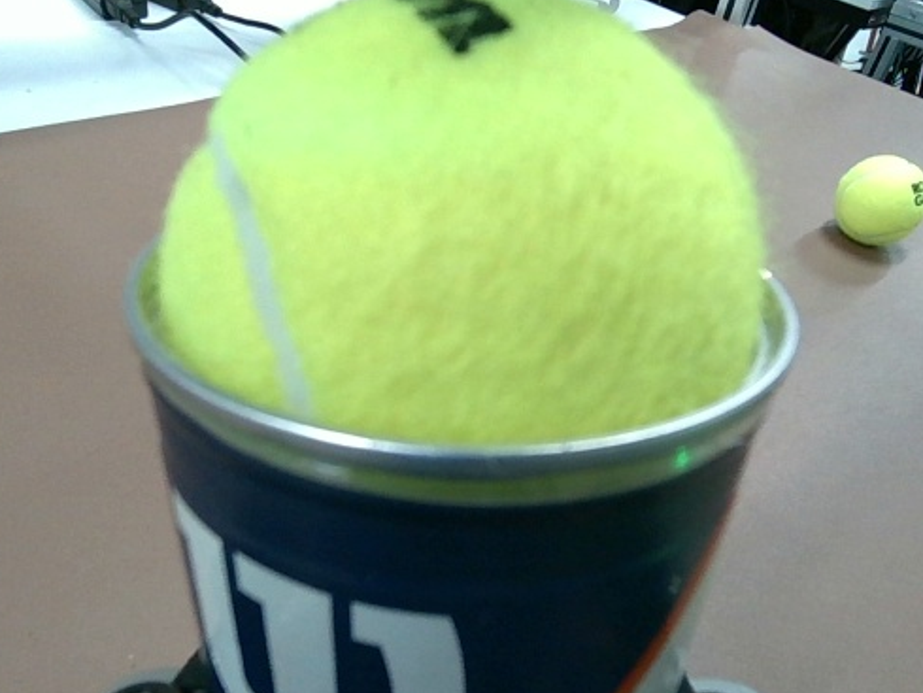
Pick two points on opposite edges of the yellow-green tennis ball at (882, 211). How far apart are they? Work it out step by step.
Real span ≈ 6.8 cm
Edges: (882, 155), (882, 244)
Span in pixels = 244 - 155 = 89 px
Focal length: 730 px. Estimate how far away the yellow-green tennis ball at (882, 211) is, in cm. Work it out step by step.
Depth = focal length × real span / span in pixels = 730 × 6.8 / 89 = 55.8 cm
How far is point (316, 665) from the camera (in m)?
0.08
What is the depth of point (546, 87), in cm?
7.0
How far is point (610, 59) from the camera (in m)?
0.07
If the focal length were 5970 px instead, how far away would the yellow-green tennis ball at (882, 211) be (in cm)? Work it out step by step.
Depth = focal length × real span / span in pixels = 5970 × 6.8 / 89 = 456.1 cm
